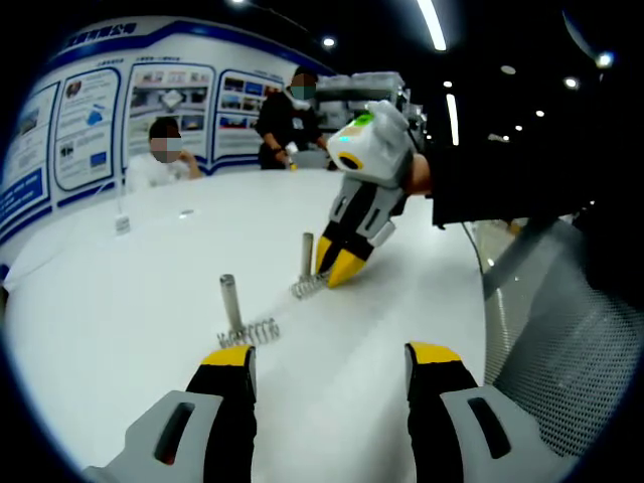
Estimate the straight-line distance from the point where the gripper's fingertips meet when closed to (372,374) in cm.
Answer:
5.7

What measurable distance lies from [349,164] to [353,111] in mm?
3559

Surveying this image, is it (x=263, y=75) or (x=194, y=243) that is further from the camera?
(x=263, y=75)

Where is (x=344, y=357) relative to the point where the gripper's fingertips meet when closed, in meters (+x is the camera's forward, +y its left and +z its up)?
(0.040, -0.011, -0.031)

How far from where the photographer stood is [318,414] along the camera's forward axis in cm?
10.9

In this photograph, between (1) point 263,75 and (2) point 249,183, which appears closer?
(2) point 249,183

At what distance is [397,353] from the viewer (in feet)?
0.53

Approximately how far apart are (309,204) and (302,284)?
359mm

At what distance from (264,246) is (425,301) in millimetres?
239

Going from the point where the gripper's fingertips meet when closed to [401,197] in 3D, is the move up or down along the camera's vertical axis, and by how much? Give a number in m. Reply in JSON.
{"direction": "up", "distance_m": 0.109}

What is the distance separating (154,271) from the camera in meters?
0.21

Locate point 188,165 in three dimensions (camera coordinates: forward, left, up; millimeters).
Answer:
(1109, 898, 534)

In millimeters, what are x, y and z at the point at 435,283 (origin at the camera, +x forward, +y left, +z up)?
(268, -152, -50)

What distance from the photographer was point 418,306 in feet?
0.73

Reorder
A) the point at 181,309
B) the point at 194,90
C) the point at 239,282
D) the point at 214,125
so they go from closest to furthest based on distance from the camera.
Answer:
1. the point at 181,309
2. the point at 239,282
3. the point at 194,90
4. the point at 214,125

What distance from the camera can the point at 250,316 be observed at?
18.5cm

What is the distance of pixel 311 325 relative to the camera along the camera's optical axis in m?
0.18

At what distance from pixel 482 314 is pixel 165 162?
147.6cm

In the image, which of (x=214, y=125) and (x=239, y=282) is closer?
(x=239, y=282)

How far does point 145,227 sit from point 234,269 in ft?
0.93

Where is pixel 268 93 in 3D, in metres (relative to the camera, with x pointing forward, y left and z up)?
(2.045, 0.711, 1.890)

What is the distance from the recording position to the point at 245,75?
169.3cm

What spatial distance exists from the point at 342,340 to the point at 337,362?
0.96 inches

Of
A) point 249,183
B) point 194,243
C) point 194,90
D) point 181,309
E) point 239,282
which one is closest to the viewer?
point 181,309

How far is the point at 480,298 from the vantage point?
23.9cm

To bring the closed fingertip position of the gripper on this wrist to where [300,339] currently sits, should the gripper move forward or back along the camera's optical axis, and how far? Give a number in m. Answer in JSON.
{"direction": "forward", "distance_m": 0.053}

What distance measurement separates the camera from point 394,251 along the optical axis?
1.149 feet
